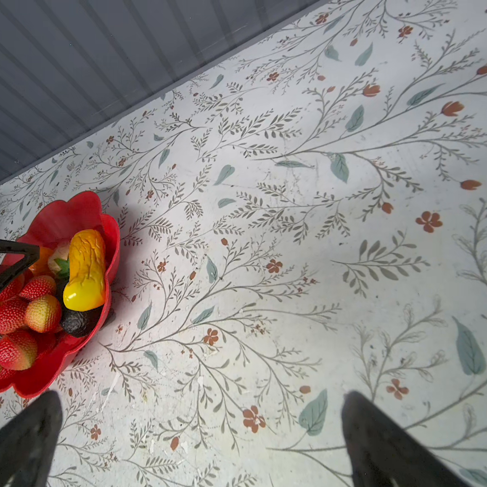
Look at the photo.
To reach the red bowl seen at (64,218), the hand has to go left.
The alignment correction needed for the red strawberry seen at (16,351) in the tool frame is 20 centimeters to the left and 14 centimeters down.
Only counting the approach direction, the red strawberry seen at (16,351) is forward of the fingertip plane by 16 centimeters.
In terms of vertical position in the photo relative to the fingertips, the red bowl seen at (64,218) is further up.
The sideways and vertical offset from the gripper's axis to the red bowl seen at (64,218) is 20 centimeters to the left and 7 centimeters down.
